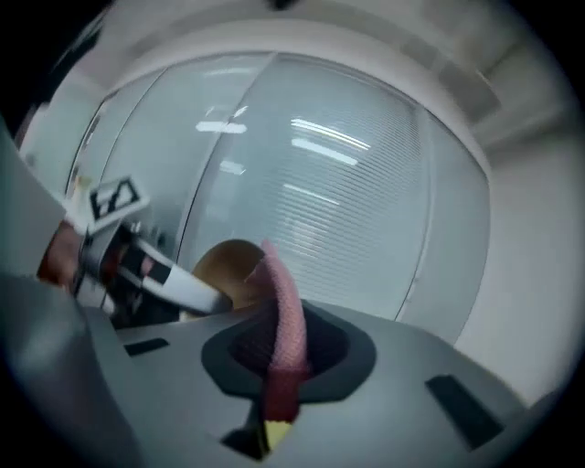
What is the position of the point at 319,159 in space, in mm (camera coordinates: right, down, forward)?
(110, -300, 519)

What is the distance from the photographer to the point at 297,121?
1.697 ft

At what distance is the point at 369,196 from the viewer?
0.53m

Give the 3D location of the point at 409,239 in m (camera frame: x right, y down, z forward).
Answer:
(0.536, 0.029, 0.525)

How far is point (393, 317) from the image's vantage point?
0.52 metres

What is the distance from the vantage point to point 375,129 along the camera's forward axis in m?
0.53

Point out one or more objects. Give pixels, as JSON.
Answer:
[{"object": "pink cloth", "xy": [284, 322]}]

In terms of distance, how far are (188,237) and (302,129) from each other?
2.183ft

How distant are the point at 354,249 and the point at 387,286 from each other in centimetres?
24.9

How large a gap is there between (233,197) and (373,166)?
1.998 ft

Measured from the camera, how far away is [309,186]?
517 millimetres

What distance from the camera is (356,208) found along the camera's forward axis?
1.718 feet

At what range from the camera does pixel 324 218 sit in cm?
52.0

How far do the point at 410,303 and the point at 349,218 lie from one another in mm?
547

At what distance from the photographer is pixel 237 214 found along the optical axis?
0.51m
